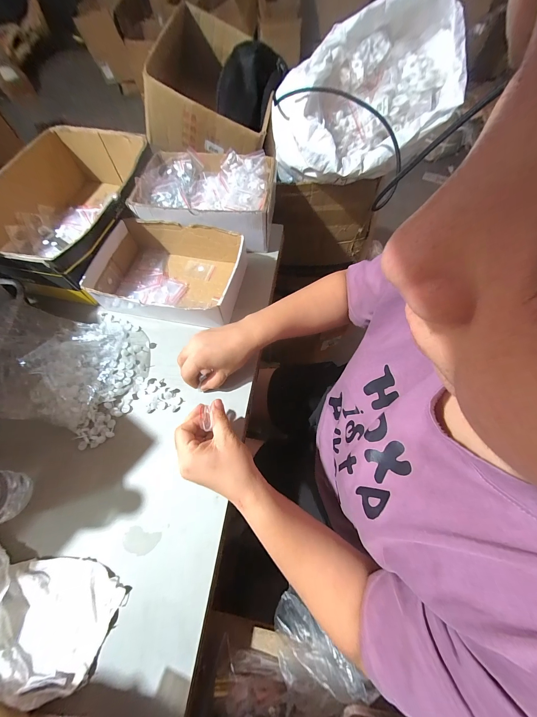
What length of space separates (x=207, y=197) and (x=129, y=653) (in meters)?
0.67

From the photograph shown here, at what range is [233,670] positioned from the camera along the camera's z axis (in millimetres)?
301

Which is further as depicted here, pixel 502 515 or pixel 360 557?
pixel 360 557

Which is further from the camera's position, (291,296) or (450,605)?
(291,296)

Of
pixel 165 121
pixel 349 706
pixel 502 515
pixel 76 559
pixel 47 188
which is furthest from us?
pixel 47 188

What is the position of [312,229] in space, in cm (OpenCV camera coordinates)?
(11.0, -31.9, 61.8)

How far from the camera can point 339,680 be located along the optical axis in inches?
11.21

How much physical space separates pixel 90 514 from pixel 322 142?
662 millimetres

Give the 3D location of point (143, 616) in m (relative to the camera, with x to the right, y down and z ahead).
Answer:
(-0.141, 0.291, 0.281)

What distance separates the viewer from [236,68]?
1.846ft

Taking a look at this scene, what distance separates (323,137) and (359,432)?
478 mm

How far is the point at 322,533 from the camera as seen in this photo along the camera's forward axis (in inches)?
11.58

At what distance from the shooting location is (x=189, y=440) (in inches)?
11.10

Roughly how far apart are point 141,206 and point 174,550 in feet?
1.73

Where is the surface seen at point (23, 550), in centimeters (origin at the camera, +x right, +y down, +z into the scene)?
(-30.3, 23.8, 30.6)

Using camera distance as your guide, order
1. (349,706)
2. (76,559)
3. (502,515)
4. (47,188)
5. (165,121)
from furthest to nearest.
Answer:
1. (47,188)
2. (165,121)
3. (76,559)
4. (349,706)
5. (502,515)

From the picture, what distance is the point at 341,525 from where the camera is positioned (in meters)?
0.38

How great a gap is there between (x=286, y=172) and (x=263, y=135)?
0.08 m

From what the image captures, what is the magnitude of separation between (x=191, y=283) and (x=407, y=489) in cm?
44.7

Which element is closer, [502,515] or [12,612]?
[502,515]

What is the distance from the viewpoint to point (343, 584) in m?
0.26

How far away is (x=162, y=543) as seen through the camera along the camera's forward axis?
1.016 feet

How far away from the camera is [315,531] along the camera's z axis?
290 mm
